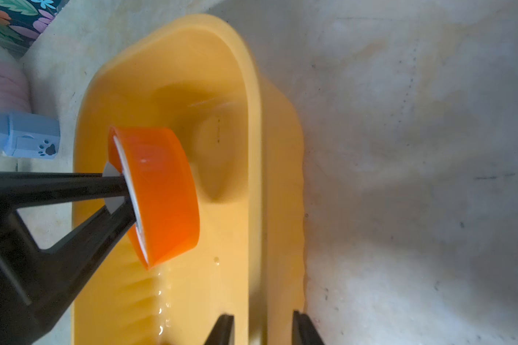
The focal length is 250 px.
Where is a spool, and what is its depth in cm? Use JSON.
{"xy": [163, 191], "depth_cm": 12.6}
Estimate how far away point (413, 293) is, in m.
0.12
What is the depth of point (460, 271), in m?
0.10
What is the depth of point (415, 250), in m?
0.12
